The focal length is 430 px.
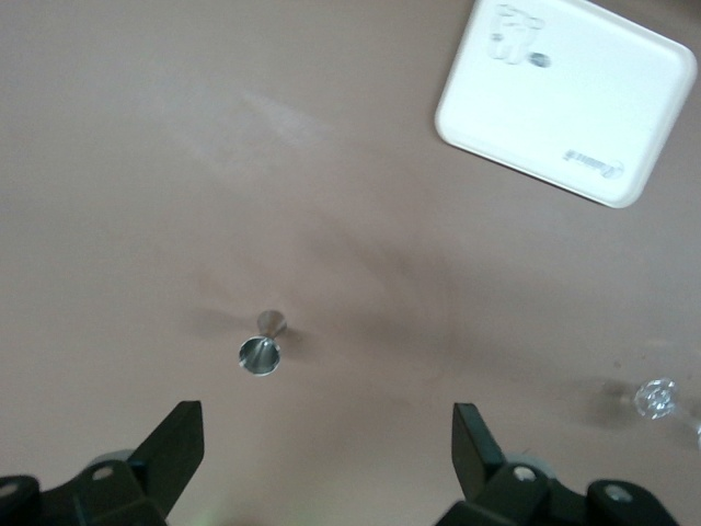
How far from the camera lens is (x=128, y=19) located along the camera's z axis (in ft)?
1.655

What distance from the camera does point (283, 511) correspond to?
662 mm

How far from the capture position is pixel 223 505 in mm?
653

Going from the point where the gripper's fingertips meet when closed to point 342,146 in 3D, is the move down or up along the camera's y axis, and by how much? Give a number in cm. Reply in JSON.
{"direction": "up", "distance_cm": 22.1}

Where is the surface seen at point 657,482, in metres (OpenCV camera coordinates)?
(0.509, 0.360, 0.706)

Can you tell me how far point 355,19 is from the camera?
52.3 cm

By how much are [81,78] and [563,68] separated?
611 millimetres

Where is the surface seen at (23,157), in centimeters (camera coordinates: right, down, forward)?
(-41.5, -13.9, 52.8)

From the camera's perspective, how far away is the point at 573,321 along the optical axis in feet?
2.073

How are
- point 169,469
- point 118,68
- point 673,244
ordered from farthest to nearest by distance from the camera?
point 673,244, point 118,68, point 169,469

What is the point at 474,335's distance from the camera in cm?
62.4

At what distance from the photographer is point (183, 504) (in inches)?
25.47

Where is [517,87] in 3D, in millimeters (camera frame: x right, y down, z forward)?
(215, -237, 554)

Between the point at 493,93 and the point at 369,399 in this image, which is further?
the point at 369,399

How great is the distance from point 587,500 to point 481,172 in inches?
20.59

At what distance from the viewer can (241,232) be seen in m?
0.568

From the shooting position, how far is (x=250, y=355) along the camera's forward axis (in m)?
0.488

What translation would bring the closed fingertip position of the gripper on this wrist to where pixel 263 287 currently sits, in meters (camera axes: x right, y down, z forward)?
(-0.114, -0.035, 0.421)

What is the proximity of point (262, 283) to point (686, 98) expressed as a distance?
2.066 feet

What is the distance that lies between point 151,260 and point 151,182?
103 millimetres

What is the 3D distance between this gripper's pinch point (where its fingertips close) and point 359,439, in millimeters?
522

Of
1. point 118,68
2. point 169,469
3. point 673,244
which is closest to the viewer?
point 169,469

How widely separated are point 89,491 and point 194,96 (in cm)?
52.4

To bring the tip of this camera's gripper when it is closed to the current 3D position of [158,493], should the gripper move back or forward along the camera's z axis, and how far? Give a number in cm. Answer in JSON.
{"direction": "back", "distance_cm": 4.4}

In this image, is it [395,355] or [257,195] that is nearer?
[257,195]

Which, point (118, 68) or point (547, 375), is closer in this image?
point (118, 68)

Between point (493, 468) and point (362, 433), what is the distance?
0.566 metres
